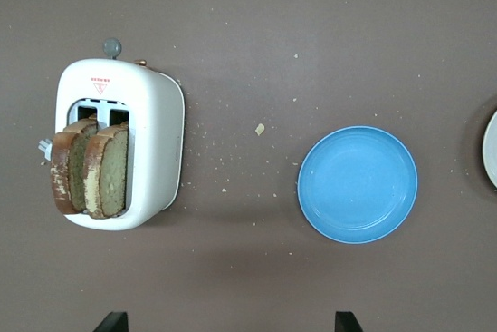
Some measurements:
TCP lateral offset to the slice at (69, 143): left 0.193 m
required vertical fingertip shift to the slice at (69, 143), wrist frame: up 0.089 m
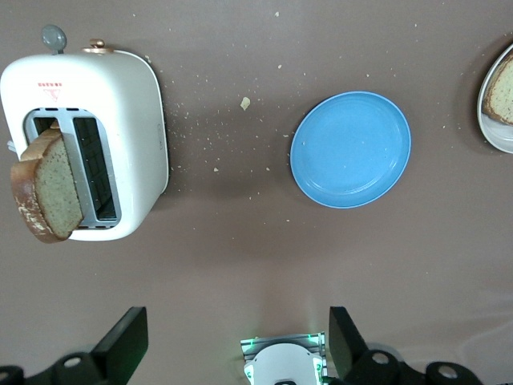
TCP lateral offset to the plate at (351, 144): right 0.163 m
required vertical fingertip shift to the slice at (42, 176), wrist frame: up 0.068 m
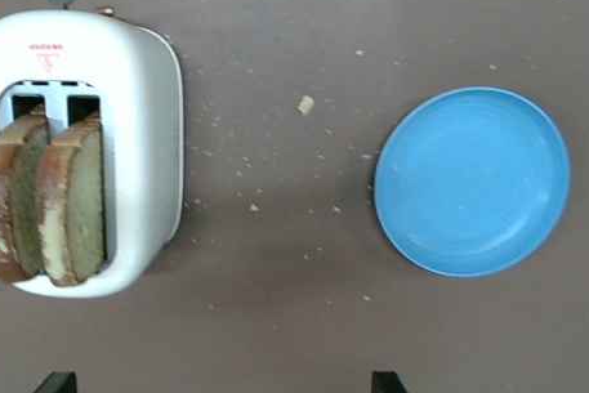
TCP lateral offset to the plate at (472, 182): right 0.237 m
required vertical fingertip shift to the slice at (70, 175), wrist frame: up 0.060 m
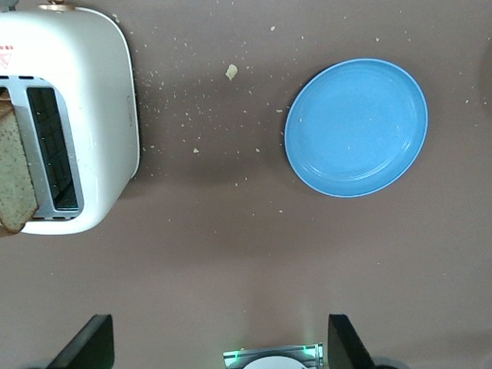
TCP lateral offset to the plate at (357, 122): right 0.167 m
required vertical fingertip shift to the plate at (357, 122), wrist frame: up 0.117 m
